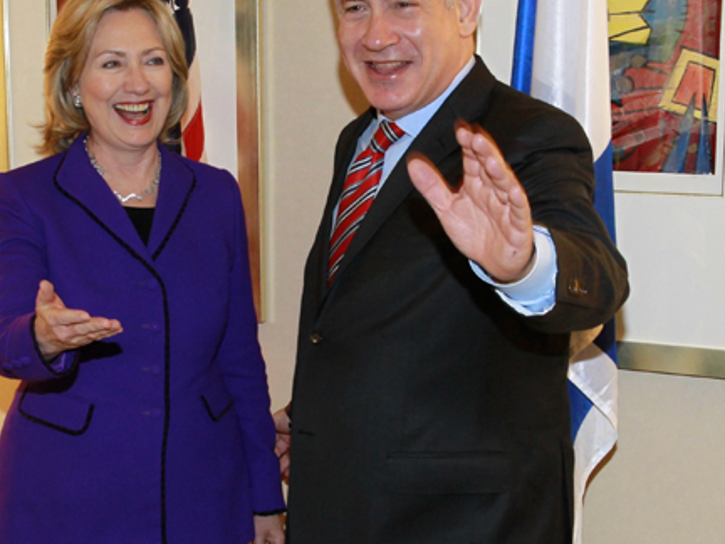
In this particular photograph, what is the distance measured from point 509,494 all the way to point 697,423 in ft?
3.10

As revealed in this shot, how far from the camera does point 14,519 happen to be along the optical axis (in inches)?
73.2

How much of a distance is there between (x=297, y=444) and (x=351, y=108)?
3.67 ft

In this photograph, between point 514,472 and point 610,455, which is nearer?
point 514,472

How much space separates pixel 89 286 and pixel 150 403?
27cm

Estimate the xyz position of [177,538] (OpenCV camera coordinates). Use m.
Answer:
(-0.38, 0.54, 1.87)

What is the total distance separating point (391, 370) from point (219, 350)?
62 centimetres

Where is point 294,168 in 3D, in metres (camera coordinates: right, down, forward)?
(-0.20, -0.30, 2.58)

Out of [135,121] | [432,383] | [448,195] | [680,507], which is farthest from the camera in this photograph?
[680,507]

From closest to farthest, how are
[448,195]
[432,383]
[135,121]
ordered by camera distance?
[448,195], [432,383], [135,121]

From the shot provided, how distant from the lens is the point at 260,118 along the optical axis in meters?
2.54

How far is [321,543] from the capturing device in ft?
5.44

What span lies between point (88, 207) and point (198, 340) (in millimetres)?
356

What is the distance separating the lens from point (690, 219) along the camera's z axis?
2.13 meters

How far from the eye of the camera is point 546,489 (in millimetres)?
1564

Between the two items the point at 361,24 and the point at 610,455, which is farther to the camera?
the point at 610,455

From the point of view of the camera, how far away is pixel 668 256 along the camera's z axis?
2.16 m

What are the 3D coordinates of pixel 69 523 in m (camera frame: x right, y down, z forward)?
(-0.58, 0.50, 1.82)

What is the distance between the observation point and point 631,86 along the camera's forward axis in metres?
2.14

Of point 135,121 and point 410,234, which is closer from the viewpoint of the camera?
point 410,234

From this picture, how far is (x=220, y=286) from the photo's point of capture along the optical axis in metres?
1.95

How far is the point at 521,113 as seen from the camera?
1.51m

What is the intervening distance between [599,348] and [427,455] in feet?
2.32
